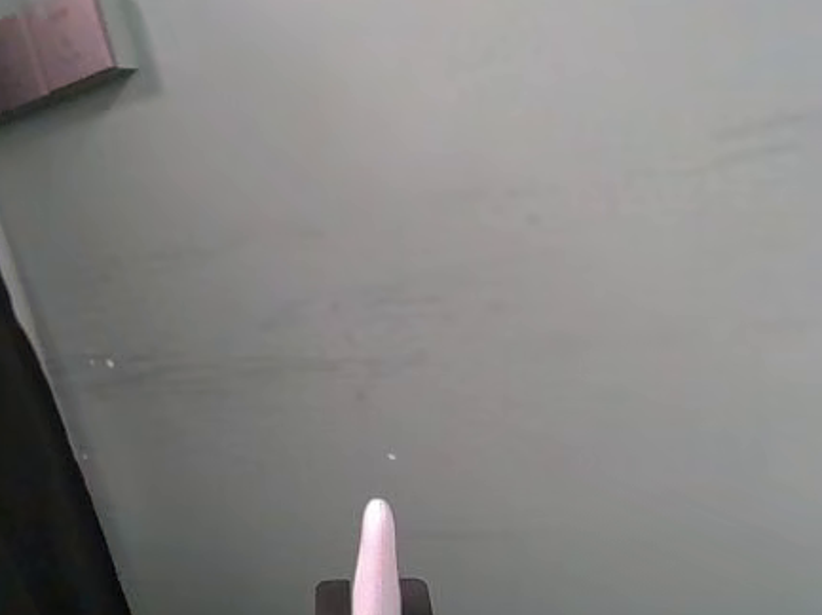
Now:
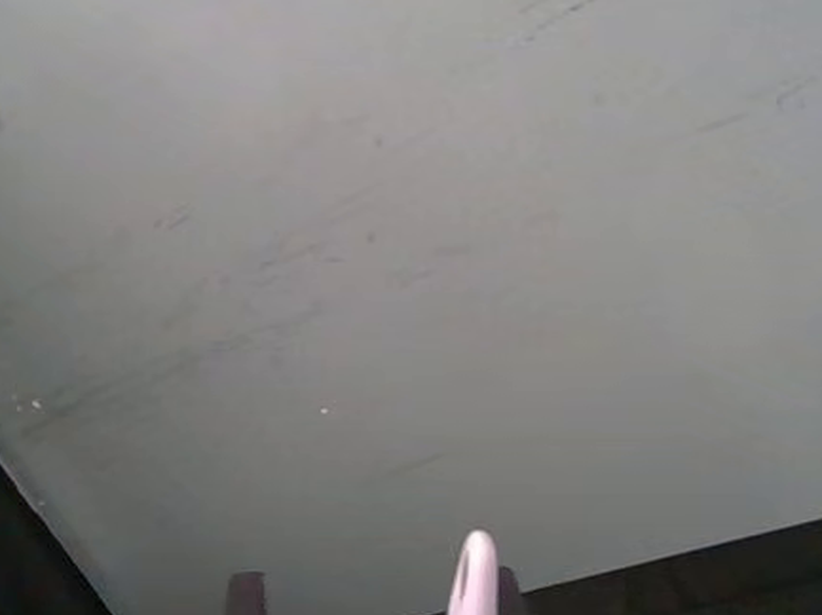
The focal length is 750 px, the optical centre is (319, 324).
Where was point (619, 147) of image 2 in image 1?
[775, 296]
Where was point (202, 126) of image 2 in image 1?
[360, 152]
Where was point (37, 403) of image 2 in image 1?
[111, 362]
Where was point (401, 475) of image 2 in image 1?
[448, 542]
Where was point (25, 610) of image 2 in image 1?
[42, 556]
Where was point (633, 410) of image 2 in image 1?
[703, 553]
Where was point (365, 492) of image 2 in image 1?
[406, 547]
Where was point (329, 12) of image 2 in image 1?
[523, 81]
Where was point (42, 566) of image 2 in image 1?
[70, 519]
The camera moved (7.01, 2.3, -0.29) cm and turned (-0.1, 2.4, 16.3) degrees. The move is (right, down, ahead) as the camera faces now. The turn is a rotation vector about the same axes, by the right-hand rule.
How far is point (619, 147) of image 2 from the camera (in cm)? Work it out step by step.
In image 1: (775, 296)
Lens distortion: small
Corrected for the turn = (775, 296) rotated by (0.1, -2.4, -16.3) degrees = (708, 176)
Shift in x = 708 - 619 = 89 px
Pixels from centre = 708 - 319 = 389 px
Depth = (focal length · move right - pixels from centre · move ahead) / shift = (750 · 7.01 - 389 · (-0.29)) / 89 = (5257.5 - (-112.81)) / 89 = 5370.31 / 89 = 60.3 cm
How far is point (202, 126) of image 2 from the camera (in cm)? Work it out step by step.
In image 1: (360, 152)
Lens distortion: small
Corrected for the turn = (360, 152) rotated by (0.1, -2.4, -16.3) degrees = (279, 150)
Shift in x = 279 - 202 = 77 px
Pixels from centre = 279 - 319 = -40 px
Depth = (focal length · move right - pixels from centre · move ahead) / shift = (750 · 7.01 - (-40) · (-0.29)) / 77 = (5257.5 - 11.6) / 77 = 5245.9 / 77 = 68.1 cm
